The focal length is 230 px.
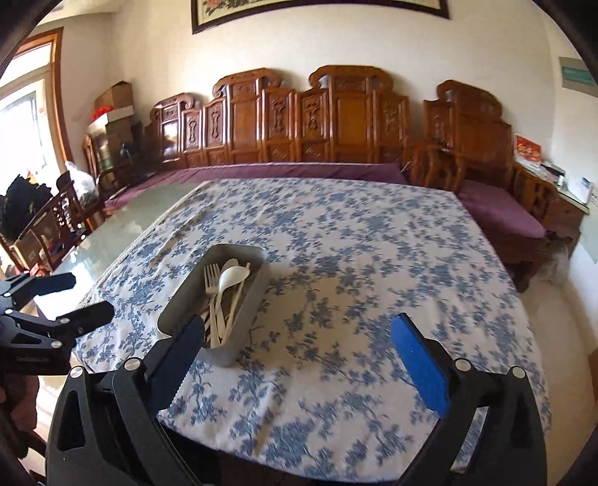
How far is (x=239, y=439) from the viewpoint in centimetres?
19.9

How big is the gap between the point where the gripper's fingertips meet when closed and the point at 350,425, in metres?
0.19

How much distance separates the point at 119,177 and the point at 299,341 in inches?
77.48

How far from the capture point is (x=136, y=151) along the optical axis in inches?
58.54

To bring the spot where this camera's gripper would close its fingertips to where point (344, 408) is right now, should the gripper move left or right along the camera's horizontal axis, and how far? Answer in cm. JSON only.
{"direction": "right", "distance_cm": 5.5}

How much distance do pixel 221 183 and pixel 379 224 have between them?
62.7cm

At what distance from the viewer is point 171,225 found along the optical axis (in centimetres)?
60.4

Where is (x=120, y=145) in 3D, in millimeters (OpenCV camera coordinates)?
(-1544, -935, 1405)

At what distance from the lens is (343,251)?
465 mm

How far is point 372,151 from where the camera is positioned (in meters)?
1.25

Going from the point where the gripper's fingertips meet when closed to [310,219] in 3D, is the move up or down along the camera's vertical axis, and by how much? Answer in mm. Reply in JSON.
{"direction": "up", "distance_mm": 119}

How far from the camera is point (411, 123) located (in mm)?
1161

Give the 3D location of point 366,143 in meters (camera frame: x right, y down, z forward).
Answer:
(0.414, -0.656, 1.242)

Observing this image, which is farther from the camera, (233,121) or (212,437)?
(233,121)

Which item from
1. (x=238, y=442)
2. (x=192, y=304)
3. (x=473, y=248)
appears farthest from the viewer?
(x=473, y=248)

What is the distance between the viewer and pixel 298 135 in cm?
131.9

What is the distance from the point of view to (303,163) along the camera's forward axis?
1.34m

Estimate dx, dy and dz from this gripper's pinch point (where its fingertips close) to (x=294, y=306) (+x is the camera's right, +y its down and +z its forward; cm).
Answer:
(-0.6, 5.1, 23.4)

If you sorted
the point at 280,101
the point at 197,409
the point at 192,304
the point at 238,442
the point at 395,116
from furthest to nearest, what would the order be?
the point at 280,101 > the point at 395,116 > the point at 192,304 > the point at 197,409 > the point at 238,442

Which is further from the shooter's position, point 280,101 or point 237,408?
point 280,101

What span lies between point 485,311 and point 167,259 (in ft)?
2.22

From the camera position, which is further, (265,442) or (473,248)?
(473,248)

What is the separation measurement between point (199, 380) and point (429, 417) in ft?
1.01

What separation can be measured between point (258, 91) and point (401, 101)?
36.16 inches

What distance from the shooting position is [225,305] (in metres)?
0.35

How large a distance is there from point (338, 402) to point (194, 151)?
1.81 meters

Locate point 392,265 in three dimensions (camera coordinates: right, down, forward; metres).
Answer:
(0.185, 0.025, 0.421)
